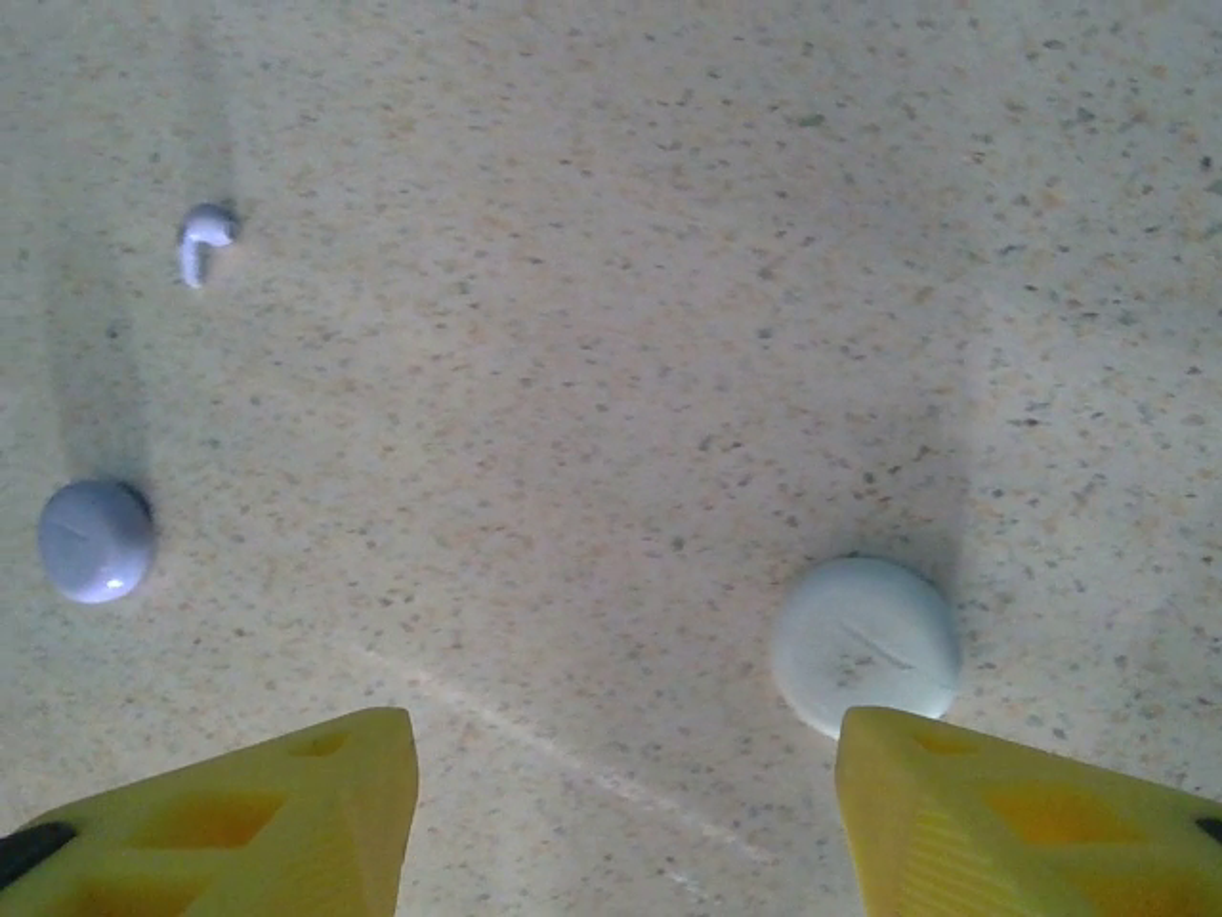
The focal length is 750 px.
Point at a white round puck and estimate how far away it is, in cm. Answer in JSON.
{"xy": [865, 646], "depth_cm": 19.1}
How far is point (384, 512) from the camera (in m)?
0.27
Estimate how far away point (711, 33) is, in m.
0.22
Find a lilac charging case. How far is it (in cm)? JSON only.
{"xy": [96, 541], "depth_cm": 28.7}
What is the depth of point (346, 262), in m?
0.27
